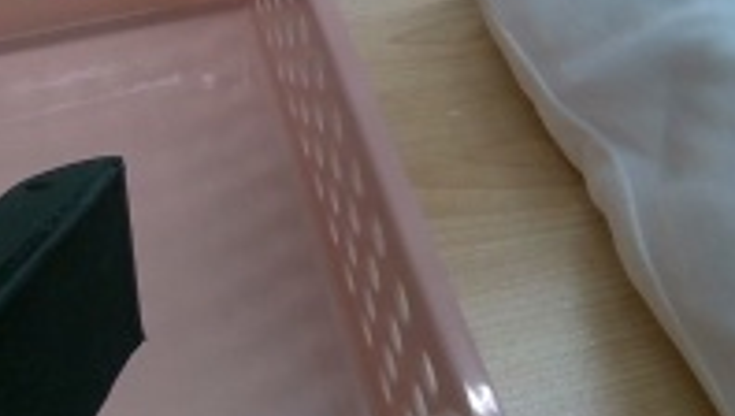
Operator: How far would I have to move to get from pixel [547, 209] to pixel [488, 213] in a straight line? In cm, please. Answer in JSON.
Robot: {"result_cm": 1.9}
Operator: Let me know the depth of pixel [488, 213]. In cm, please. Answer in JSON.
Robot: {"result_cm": 25.1}
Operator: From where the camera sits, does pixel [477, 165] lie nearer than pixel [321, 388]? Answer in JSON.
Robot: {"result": false}
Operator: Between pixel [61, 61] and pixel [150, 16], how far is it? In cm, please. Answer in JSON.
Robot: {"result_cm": 3.5}
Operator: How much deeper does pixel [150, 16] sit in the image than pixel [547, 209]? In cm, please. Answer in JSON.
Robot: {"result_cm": 3.8}
